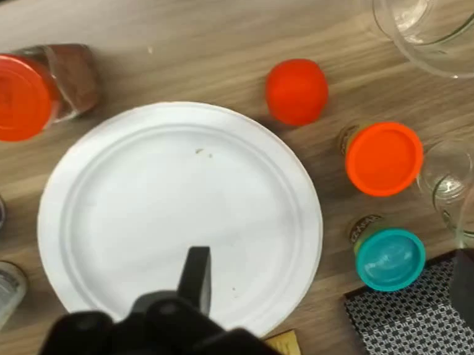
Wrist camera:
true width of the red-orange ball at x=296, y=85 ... 1.7 inches.
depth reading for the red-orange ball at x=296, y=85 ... 11.7 inches.
